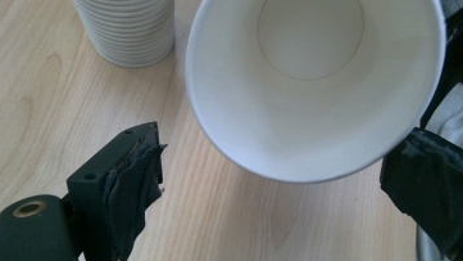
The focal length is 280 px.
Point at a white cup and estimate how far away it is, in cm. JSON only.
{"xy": [316, 52], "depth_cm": 12.6}
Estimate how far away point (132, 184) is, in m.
0.080
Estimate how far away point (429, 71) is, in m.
0.084
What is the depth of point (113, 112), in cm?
22.8
